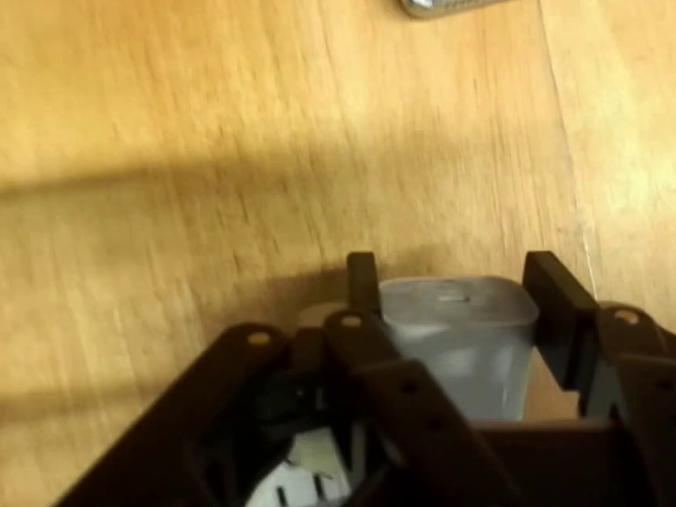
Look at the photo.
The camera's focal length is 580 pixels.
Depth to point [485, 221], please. About 23.0 cm from the camera.
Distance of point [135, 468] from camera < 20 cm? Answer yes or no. yes
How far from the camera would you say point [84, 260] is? 22.1 cm.
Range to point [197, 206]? About 22.3 cm.
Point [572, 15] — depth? Looks like 23.2 cm.
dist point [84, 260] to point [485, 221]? Approximately 15.5 cm.
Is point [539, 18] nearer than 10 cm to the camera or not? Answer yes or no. no
